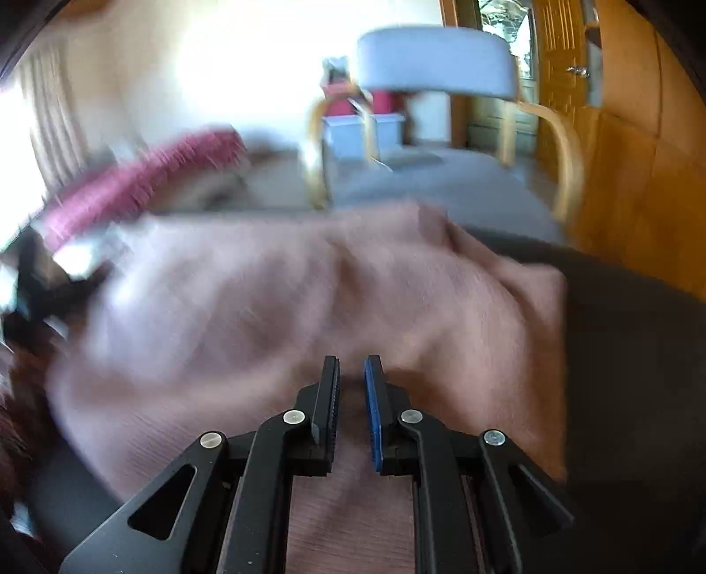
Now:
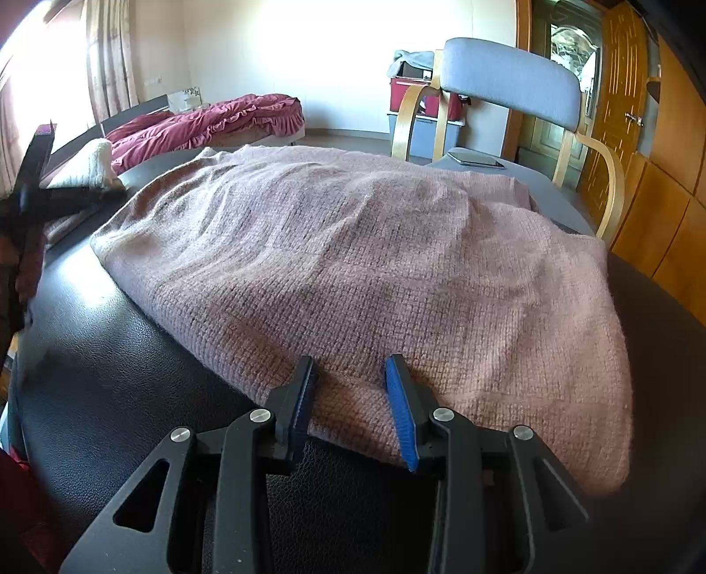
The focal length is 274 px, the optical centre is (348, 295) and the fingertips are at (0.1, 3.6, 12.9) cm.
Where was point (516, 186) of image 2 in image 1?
[422, 215]
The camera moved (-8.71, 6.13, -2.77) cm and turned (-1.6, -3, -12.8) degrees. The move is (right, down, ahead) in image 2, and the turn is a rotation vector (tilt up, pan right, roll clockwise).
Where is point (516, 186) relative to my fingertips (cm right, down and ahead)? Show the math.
Match in image 1: (422, 215)
Lens distortion: too large to triangulate
Depth by eye: about 21.0 cm
Right of the camera: about 15.9 cm
Down from the camera: about -10.3 cm
From the fingertips = (right, down, depth) - fingertips = (15.9, -10.3, 21.0) - (0.1, 3.6, 12.9) = (15.8, -13.9, 8.1) cm
Between the fingers? no
